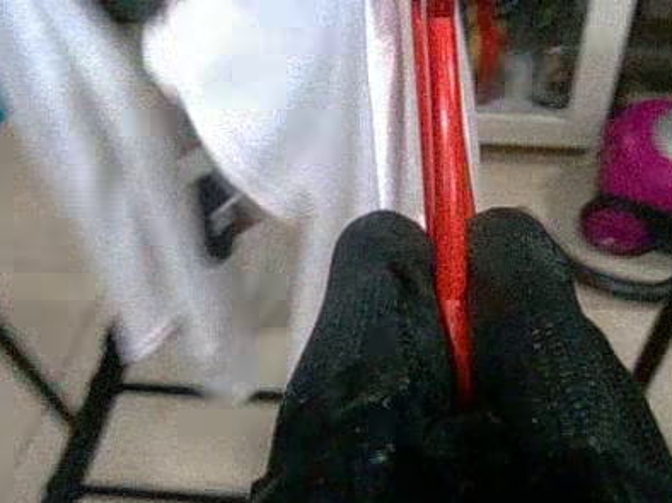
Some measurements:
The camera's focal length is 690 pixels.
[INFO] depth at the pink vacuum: 93.6 cm
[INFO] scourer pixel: Not in this picture
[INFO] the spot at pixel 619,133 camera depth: 98.8 cm
